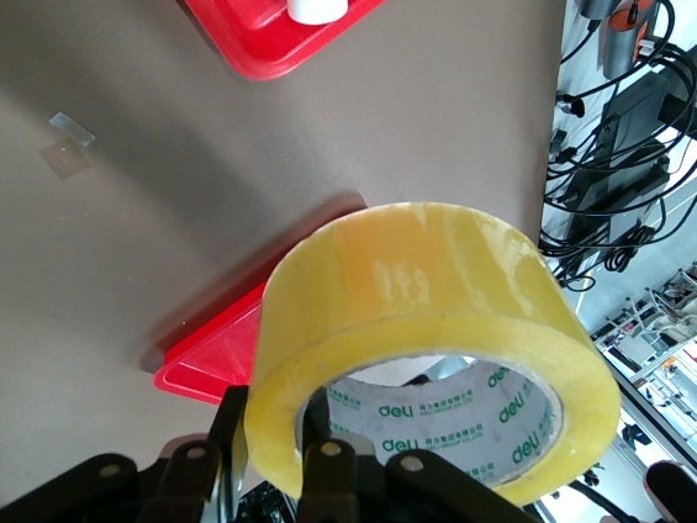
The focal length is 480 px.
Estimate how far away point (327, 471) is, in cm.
10.9
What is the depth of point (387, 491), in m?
0.11
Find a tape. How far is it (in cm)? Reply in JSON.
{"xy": [396, 281], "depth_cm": 12.3}
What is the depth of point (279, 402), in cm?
13.1
